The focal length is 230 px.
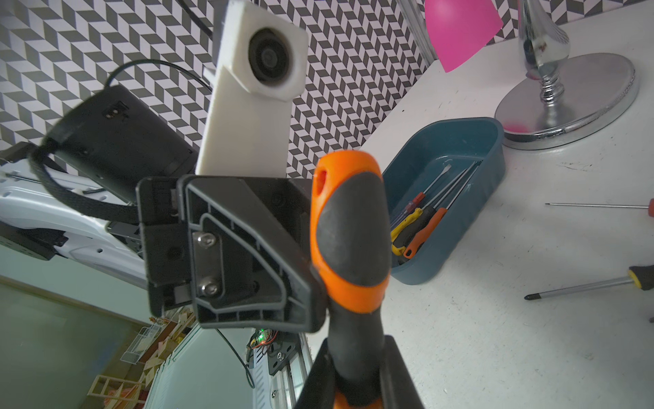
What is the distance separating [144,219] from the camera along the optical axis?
4.33 inches

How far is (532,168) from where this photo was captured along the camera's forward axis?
0.285m

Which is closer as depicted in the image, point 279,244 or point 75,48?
point 279,244

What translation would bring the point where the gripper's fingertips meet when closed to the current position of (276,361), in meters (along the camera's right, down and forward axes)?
(-0.108, 0.171, 0.271)

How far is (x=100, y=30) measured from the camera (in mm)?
413

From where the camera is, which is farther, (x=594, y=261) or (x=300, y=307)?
(x=594, y=261)

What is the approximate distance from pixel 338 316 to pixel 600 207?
0.294m

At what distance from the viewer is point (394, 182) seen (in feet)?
1.267

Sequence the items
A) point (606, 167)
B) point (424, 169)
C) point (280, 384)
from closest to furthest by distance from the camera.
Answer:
1. point (606, 167)
2. point (280, 384)
3. point (424, 169)

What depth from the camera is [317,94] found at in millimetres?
581

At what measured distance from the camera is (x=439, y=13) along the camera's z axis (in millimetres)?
289

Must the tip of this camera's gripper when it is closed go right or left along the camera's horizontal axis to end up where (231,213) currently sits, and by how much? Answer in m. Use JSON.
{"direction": "left", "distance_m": 0.043}

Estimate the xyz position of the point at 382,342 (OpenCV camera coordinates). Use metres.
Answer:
(0.012, 0.036, 0.068)

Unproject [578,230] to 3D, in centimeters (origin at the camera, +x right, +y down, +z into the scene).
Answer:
(22.9, 1.5, 22.1)

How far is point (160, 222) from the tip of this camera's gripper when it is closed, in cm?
10.5

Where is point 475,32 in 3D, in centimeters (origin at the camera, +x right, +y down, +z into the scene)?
(16.4, -21.0, 28.4)

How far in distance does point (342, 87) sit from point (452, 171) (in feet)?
1.258

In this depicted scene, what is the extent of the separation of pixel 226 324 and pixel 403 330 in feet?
0.765

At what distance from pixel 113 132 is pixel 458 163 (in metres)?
0.396

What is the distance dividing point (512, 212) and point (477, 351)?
15.4cm

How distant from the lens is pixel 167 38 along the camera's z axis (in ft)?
1.485

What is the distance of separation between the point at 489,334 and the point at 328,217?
9.53 inches

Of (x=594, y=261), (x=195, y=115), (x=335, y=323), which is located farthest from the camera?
(x=195, y=115)

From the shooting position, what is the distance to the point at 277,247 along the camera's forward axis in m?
0.078

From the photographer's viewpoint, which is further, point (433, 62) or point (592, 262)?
point (433, 62)

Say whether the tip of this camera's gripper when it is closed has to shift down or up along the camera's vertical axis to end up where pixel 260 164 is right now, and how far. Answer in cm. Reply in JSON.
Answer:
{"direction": "up", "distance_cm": 7.6}

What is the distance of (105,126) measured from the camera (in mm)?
136
